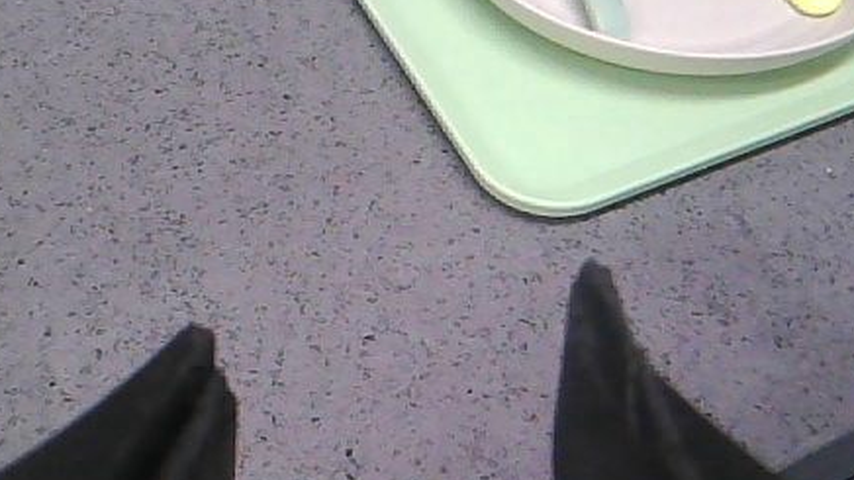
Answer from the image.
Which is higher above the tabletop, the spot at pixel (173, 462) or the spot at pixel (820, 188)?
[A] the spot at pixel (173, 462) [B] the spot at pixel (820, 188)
A
